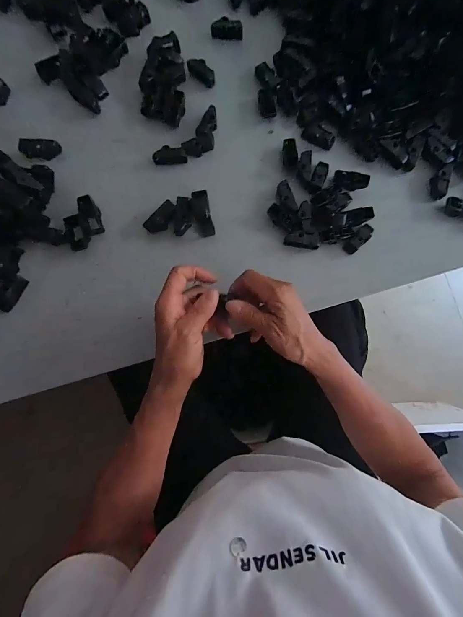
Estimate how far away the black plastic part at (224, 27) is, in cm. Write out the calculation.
Edge pixels: (210, 28), (242, 28)
Actual size ~ 4.8 cm
Size in the image = 242 - 210 = 32 px
Focal length ~ 280 px
Depth = focal length * actual size / size in the image = 280 * 4.8 / 32 = 42.0 cm
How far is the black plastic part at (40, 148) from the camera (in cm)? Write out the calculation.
Edge pixels: (17, 147), (62, 150)
Actual size ~ 6.2 cm
Size in the image = sqrt((62 - 17)**2 + (150 - 147)**2) = 45 px
Depth = focal length * actual size / size in the image = 280 * 6.2 / 45 = 38.6 cm
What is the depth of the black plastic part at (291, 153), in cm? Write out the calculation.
Edge pixels: (290, 138), (290, 169)
Actual size ~ 4.4 cm
Size in the image = 169 - 138 = 31 px
Depth = focal length * actual size / size in the image = 280 * 4.4 / 31 = 39.7 cm
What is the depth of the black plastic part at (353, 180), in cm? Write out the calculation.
Edge pixels: (332, 178), (369, 183)
Actual size ~ 5.0 cm
Size in the image = sqrt((369 - 332)**2 + (183 - 178)**2) = 37 px
Depth = focal length * actual size / size in the image = 280 * 5.0 / 37 = 37.8 cm
